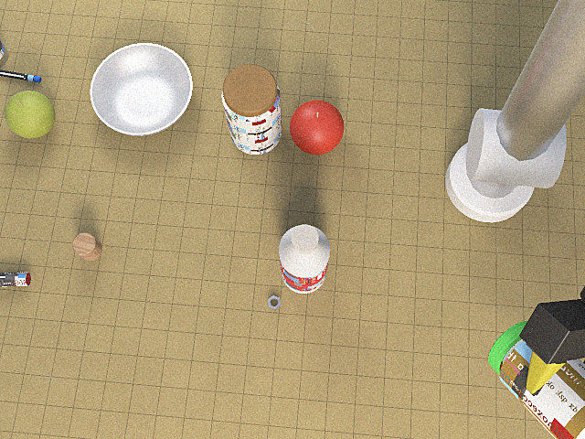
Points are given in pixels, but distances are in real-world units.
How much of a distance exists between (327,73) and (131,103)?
285mm

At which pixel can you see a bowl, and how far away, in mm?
(141, 89), 950 mm

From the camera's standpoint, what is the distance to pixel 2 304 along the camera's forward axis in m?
0.865

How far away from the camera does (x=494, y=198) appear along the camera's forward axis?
0.864 meters

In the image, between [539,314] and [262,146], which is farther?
[262,146]

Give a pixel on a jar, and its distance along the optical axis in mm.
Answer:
(252,109), 799 mm

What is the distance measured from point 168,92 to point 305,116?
0.216 meters

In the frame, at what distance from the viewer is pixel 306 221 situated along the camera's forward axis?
894 millimetres

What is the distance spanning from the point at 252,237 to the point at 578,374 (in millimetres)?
460

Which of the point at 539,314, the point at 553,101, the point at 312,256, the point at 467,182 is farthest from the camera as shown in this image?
the point at 467,182

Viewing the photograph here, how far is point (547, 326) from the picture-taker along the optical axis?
1.649 feet

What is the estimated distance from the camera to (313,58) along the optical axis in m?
0.967

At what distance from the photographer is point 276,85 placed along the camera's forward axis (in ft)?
2.658

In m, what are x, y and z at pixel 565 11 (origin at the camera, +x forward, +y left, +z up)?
(0.567, -0.234, 0.178)

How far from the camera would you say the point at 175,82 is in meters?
0.948

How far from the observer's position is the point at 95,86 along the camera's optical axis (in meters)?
0.924

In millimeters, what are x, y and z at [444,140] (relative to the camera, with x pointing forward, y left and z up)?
(927, -213, 110)

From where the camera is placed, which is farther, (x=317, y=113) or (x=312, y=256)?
(x=317, y=113)

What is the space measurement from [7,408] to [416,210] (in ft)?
1.910
